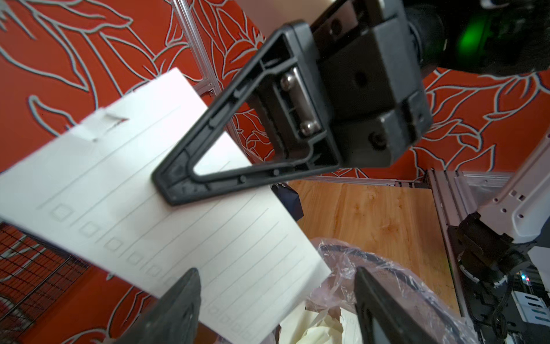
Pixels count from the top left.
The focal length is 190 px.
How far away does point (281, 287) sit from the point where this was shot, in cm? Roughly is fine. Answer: Estimated at 11 cm.
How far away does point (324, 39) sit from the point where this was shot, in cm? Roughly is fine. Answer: Estimated at 9 cm.
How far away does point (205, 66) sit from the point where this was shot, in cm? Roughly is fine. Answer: Estimated at 70 cm.
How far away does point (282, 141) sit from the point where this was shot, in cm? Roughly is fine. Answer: Estimated at 10 cm.
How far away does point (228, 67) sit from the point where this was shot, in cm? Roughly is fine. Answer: Estimated at 69 cm.
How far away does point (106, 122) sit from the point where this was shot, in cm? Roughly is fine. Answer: Estimated at 7 cm.
